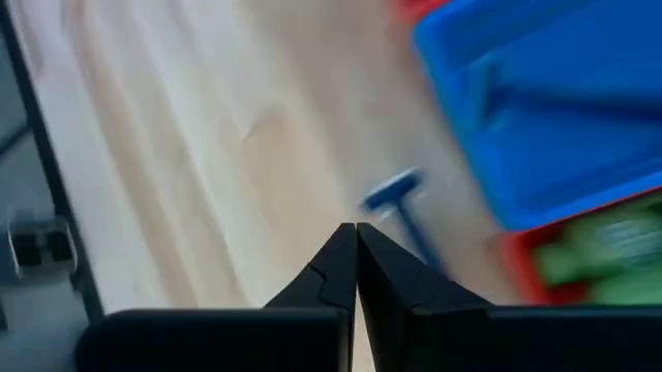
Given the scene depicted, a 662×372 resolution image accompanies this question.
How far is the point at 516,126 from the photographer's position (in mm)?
198

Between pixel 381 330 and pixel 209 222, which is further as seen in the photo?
pixel 209 222

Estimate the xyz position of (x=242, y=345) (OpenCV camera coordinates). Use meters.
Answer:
(-0.009, 0.017, 0.036)

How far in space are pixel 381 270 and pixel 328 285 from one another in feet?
0.046

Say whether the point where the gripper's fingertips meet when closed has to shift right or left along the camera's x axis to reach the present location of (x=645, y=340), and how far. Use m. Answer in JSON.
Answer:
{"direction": "right", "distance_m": 0.024}

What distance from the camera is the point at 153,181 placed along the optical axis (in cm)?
28.1

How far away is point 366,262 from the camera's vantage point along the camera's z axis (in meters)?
0.085

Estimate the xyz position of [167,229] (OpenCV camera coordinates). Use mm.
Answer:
(-133, 36, 274)

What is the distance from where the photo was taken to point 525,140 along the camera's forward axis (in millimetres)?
196

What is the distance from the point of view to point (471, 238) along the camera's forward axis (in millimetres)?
205

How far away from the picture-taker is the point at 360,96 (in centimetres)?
23.2

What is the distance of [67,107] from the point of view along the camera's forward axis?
0.319 meters

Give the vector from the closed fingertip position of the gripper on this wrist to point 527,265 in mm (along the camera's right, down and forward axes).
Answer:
(96, 25, 72)

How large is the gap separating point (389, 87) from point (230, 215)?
0.149 meters

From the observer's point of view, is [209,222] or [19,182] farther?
[19,182]

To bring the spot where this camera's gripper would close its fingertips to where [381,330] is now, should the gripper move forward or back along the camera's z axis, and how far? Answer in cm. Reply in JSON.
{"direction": "back", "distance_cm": 3.3}

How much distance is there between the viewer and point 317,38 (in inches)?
9.64

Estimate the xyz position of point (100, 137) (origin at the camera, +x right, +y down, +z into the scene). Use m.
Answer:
(-0.208, -0.043, 0.303)

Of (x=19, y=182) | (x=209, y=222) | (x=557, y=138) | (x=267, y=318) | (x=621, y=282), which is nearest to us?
(x=267, y=318)

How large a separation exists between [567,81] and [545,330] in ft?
0.672

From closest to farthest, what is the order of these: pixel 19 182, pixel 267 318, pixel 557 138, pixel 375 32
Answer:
pixel 267 318 < pixel 557 138 < pixel 375 32 < pixel 19 182

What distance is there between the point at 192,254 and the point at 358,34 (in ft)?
0.677

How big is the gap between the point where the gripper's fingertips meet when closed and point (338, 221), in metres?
0.122

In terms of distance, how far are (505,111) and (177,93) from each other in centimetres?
24.7

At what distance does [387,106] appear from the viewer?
22.6 centimetres

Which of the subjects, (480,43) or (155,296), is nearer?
(480,43)

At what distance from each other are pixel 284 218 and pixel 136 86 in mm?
185
